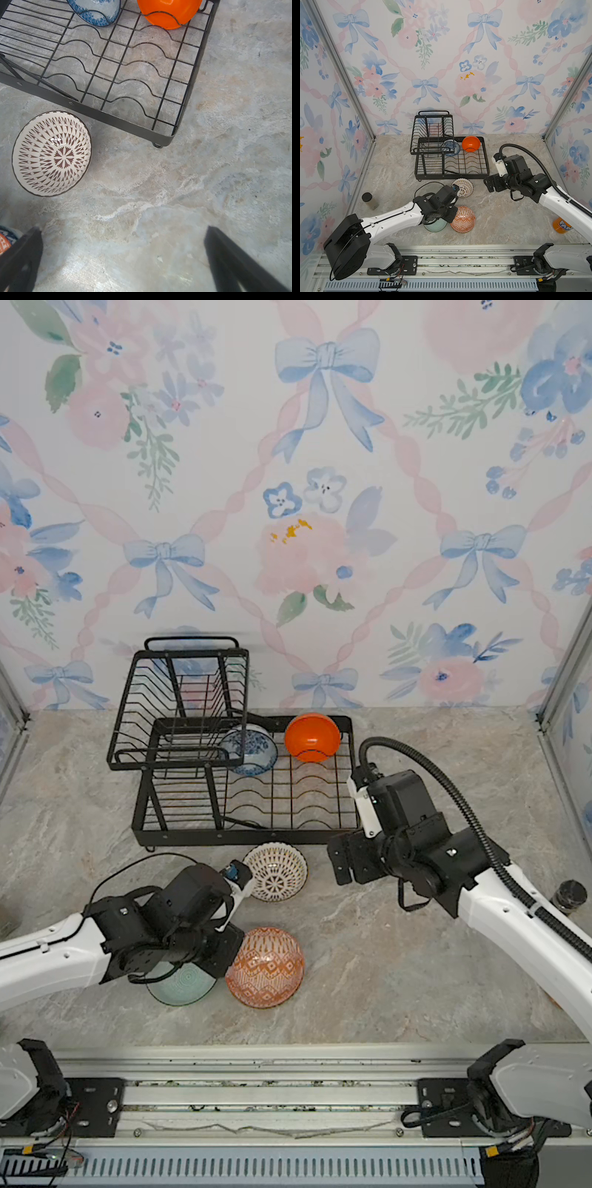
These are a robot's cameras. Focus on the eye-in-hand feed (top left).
Left/right offset of the lattice bowl at x=51, y=153 with respect to the end effector, in mm? -> Left 116 mm
what's the forward distance to the lattice bowl at x=51, y=153 from the fingertips along the approach axis
Answer in mm. -> Around 184 mm
